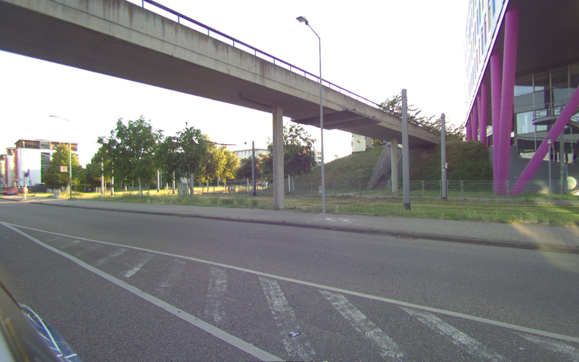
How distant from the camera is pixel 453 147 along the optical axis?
117ft

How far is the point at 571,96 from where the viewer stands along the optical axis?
2727cm

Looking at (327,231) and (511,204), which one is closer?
(327,231)

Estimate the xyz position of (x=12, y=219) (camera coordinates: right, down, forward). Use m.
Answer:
(-12.95, 1.81, 14.27)

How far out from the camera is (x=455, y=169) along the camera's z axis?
1291 inches

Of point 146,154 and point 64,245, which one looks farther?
point 146,154

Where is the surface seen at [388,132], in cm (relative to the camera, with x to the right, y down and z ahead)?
(966, -431, 2803)

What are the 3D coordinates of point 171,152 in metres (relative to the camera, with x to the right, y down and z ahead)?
(-9.22, -2.15, 24.33)

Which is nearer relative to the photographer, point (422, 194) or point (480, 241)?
point (480, 241)

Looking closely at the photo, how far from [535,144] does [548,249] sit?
29.6m

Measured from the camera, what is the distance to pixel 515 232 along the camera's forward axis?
27.7 feet

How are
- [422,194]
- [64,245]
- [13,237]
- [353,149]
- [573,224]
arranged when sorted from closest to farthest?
[64,245], [13,237], [573,224], [422,194], [353,149]

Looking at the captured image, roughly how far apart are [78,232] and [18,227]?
3239 millimetres

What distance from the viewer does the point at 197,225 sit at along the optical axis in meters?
11.7

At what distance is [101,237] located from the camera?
8.79m

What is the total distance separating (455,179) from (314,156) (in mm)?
14835

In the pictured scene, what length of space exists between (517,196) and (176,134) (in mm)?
26335

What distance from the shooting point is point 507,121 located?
21.7 m

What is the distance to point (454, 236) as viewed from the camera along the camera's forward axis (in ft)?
27.2

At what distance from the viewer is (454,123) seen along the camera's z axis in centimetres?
6410

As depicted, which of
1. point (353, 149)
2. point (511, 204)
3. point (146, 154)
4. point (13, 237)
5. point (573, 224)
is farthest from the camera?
point (353, 149)

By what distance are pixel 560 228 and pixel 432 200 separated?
1330cm

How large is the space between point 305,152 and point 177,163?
14.9 m
